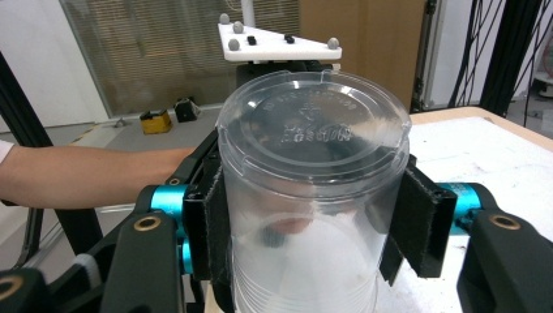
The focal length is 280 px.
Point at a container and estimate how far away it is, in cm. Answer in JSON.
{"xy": [313, 127], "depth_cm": 8.0}
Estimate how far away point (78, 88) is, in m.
2.088
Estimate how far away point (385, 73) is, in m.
1.827
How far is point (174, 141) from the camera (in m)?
1.864
